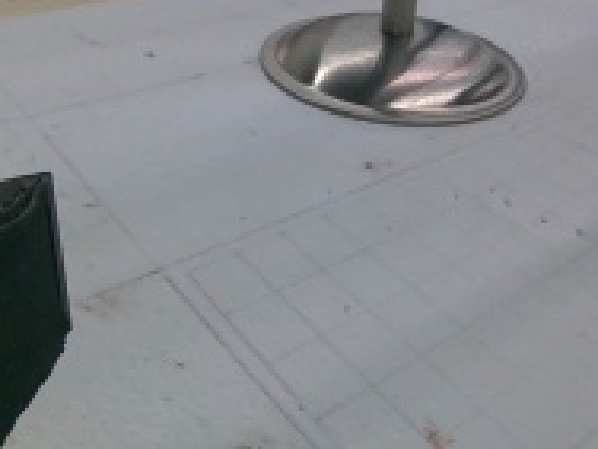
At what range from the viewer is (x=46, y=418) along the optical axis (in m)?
0.186

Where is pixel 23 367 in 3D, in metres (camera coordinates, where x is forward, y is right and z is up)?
(0.085, -0.033, -0.017)

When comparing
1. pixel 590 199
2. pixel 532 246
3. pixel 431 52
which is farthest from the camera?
pixel 431 52

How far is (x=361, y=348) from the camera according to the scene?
21.3cm

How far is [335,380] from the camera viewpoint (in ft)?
0.664

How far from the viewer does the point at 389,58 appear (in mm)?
371

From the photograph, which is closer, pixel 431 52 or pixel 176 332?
pixel 176 332

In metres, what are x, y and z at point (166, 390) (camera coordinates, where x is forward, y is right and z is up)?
(0.196, -0.036, -0.045)

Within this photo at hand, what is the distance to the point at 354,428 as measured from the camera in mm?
189

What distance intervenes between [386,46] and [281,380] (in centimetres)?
23.6

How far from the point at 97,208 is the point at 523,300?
15.8 cm

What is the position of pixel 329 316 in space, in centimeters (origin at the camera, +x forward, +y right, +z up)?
(22.3, 1.0, -2.9)

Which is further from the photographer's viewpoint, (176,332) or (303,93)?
(303,93)

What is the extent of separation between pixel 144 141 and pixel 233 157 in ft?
0.135

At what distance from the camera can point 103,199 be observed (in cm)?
26.8

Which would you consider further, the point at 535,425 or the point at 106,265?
the point at 106,265

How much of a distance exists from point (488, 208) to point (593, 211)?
0.148ft

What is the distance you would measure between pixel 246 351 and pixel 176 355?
20 mm

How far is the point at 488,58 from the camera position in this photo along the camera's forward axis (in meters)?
0.389

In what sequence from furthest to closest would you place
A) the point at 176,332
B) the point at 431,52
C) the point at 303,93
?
1. the point at 431,52
2. the point at 303,93
3. the point at 176,332

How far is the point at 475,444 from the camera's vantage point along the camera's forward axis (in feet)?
0.614

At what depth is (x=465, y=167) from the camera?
0.304 meters

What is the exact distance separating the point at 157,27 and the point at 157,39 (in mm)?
20
